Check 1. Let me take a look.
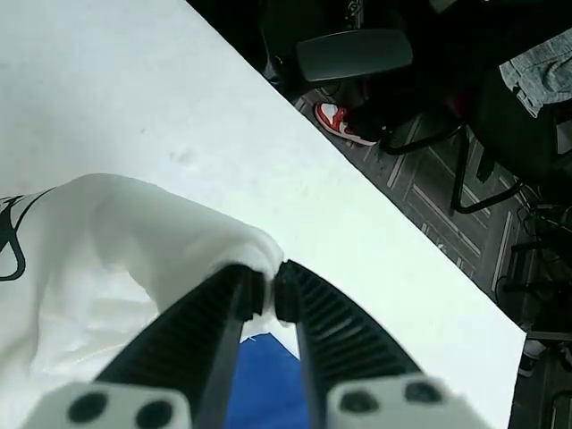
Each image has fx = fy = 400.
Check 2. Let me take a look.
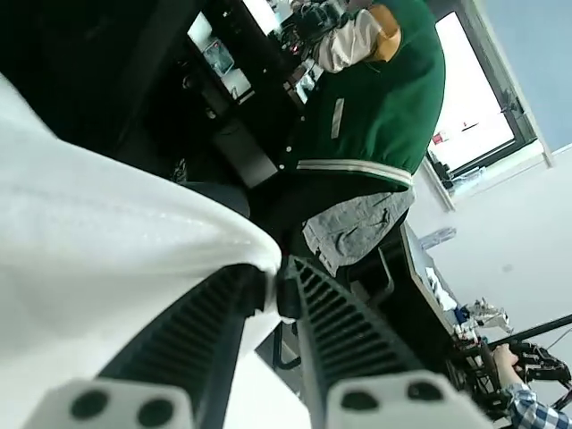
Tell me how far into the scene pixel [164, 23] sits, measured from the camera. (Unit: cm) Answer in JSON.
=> {"value_cm": 36.8}
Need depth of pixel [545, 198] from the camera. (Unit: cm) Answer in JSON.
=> {"value_cm": 274.3}
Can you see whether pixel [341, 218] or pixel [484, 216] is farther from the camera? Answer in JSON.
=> {"value": "pixel [484, 216]"}
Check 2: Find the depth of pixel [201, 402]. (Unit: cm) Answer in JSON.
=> {"value_cm": 7.9}
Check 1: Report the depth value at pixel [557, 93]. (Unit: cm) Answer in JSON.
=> {"value_cm": 150.2}
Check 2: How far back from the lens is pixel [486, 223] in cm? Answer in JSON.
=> {"value_cm": 287.6}
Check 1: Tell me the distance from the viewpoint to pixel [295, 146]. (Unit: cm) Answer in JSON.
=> {"value_cm": 44.5}
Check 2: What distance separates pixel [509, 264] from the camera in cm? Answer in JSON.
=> {"value_cm": 289.8}
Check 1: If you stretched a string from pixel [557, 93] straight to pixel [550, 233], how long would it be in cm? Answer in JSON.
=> {"value_cm": 68.8}
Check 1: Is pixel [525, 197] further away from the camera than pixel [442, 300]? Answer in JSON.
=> {"value": true}
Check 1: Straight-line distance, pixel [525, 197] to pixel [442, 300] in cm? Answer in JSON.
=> {"value_cm": 178.2}
